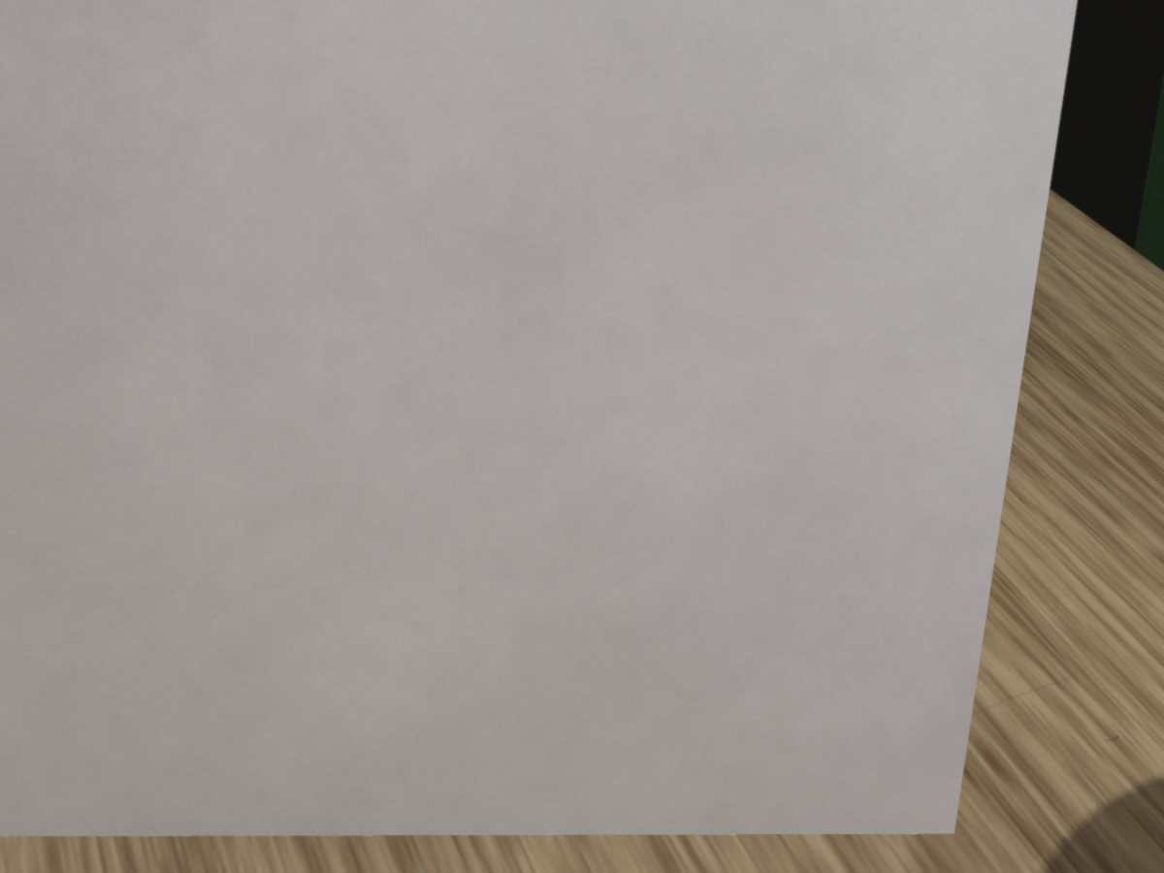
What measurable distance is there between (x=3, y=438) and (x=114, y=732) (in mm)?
67

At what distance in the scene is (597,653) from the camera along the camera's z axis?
1.472 ft

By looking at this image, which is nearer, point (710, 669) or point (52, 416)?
point (52, 416)

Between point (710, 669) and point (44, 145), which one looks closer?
point (44, 145)

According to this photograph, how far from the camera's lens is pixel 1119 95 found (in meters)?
2.140

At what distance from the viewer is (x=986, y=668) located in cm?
53.3

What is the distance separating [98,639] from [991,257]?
0.185 metres

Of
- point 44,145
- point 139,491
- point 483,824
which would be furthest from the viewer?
point 483,824

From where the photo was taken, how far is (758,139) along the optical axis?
40.3 cm

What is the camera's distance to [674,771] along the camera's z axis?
46.3cm

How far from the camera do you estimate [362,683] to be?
448mm

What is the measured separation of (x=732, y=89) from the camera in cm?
39.8

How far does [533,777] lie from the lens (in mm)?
461

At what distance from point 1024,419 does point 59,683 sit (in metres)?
0.318

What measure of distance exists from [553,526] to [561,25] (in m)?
0.098

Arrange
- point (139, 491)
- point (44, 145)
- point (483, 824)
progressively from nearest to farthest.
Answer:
1. point (44, 145)
2. point (139, 491)
3. point (483, 824)

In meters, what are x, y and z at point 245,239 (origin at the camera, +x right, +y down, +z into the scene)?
(-0.060, -0.035, 0.405)

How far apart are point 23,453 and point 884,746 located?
0.593 feet

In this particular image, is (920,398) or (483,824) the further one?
(483,824)

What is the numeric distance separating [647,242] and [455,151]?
39mm

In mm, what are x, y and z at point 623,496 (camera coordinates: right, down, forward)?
(8, 11, 433)

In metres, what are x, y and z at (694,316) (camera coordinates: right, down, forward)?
(0.021, -0.022, 0.417)

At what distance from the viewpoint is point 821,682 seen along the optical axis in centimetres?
45.5
